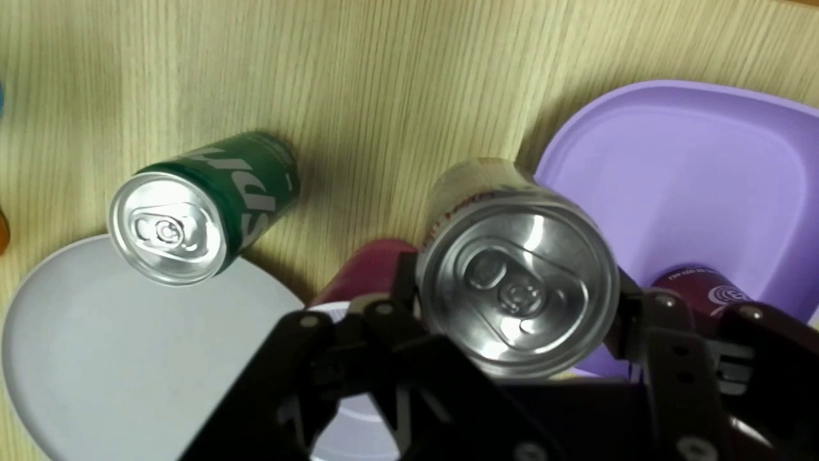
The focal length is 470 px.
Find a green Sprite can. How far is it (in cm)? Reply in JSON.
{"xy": [214, 203], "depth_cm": 19.9}
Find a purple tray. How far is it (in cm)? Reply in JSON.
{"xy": [690, 173], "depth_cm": 28.4}
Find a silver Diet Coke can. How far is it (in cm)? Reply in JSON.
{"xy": [511, 282], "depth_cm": 13.0}
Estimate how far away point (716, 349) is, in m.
0.11
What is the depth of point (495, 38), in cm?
26.7
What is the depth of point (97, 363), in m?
0.36
